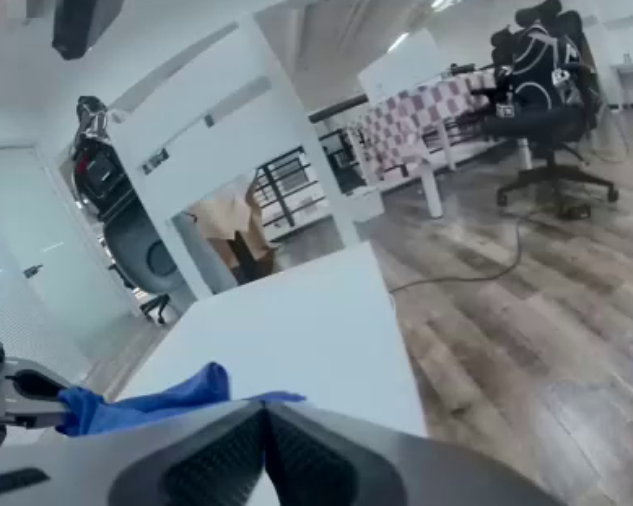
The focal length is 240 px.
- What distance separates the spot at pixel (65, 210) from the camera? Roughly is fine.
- 184 centimetres
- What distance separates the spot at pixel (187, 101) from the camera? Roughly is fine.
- 36 centimetres
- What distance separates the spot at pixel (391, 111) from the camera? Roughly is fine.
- 135 centimetres
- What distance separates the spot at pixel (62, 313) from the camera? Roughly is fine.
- 139 centimetres
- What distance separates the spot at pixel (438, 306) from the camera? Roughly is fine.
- 82 centimetres
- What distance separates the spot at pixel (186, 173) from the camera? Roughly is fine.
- 40 centimetres
